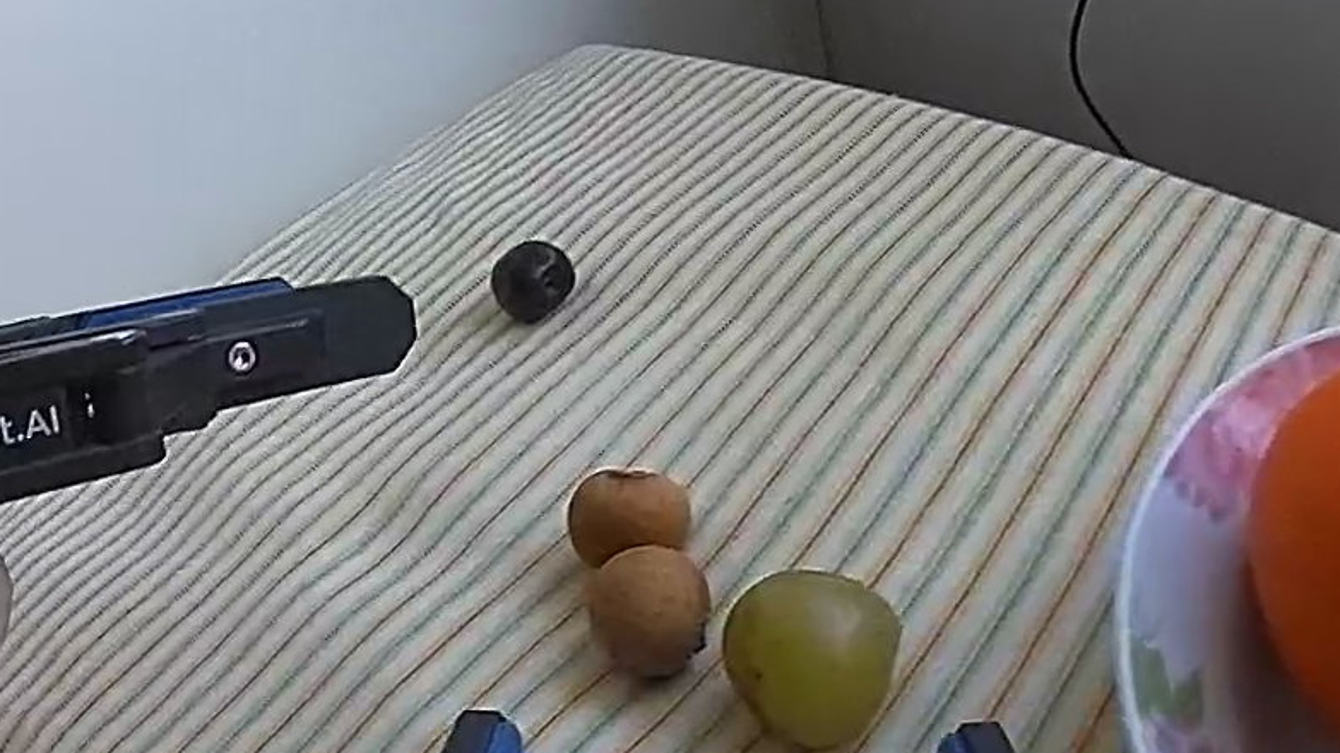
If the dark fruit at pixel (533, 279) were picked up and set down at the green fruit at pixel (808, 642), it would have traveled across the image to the right.
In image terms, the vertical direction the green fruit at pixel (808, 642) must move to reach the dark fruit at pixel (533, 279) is up.
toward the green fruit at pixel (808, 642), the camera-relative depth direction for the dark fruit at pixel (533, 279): closer
